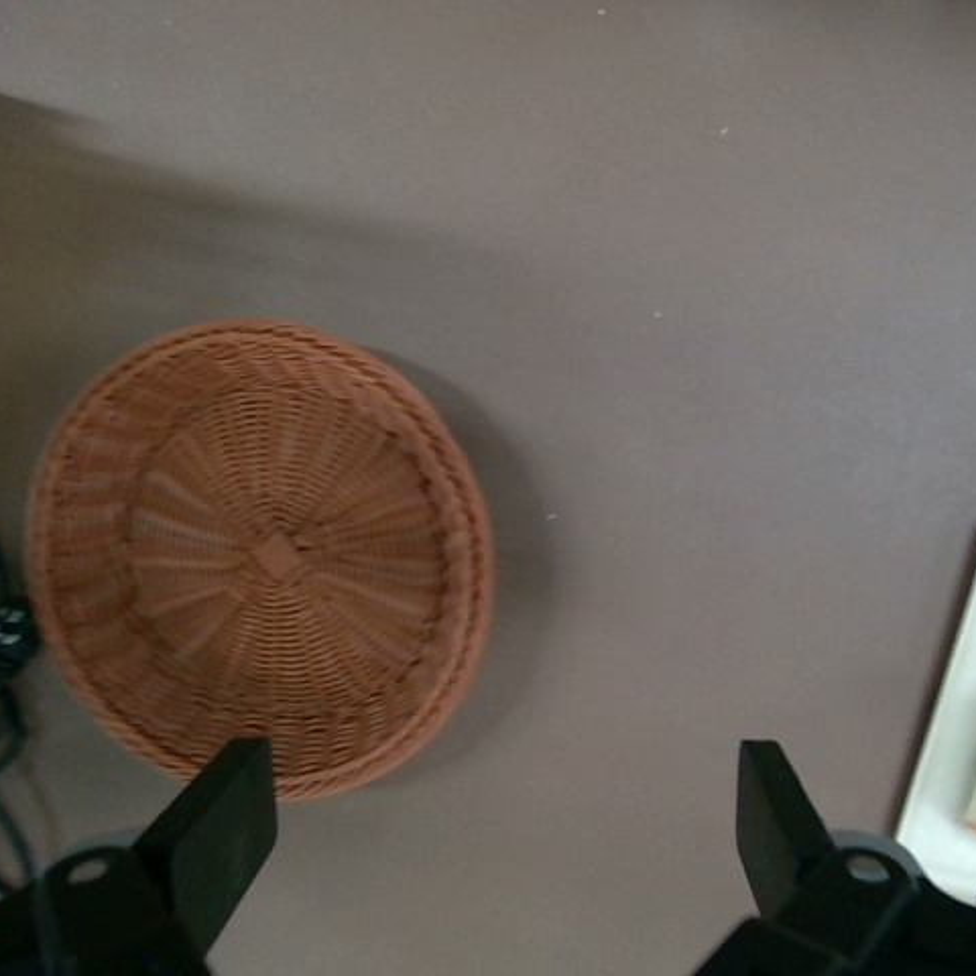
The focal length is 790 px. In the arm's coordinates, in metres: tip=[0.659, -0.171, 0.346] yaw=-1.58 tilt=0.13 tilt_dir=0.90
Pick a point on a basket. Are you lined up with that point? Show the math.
Basket: at (257, 552)
Spot straight below the gripper: (603, 533)
Error right in the image ≈ -0.223 m
Error up in the image ≈ -0.009 m
Image right, in the arm's axes = (cos(yaw), sin(yaw)) = (cos(-1.58), sin(-1.58)) = (-0.009, -1.000)
Image up, in the arm's axes = (-sin(yaw), cos(yaw)) = (1.000, -0.009)
Move = error right * image right + error up * image up = -0.223 * (-0.009, -1.000) + (-0.009) * (1.000, -0.009) = (-0.007, 0.223) m
New position = tip + move = (0.659, -0.171) + (-0.007, 0.223) = (0.652, 0.052) m
Distance to move = sqrt((-0.007)^2 + 0.223^2) = 0.223 m
Lined up (within 0.02 m)? 0.223 >= 0.02, so no
